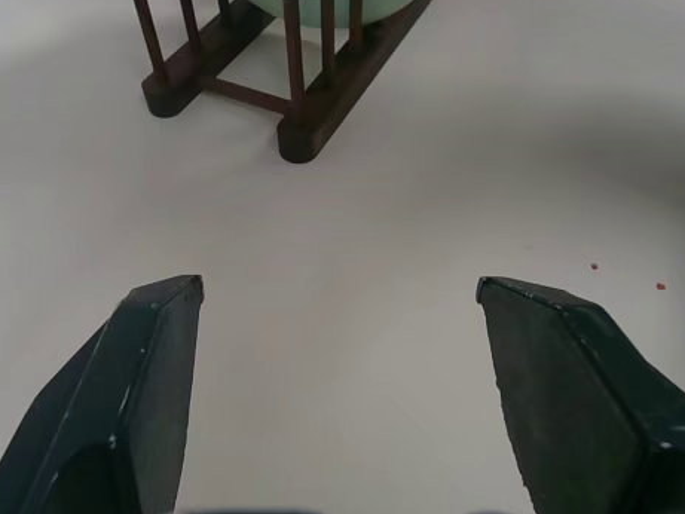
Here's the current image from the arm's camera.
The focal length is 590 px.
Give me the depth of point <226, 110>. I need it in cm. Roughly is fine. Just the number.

35

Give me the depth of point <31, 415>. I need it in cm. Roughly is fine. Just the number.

6

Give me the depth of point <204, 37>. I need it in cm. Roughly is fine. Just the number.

37

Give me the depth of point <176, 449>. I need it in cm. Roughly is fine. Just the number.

8

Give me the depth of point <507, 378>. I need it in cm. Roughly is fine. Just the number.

10

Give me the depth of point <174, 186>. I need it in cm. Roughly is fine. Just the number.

31

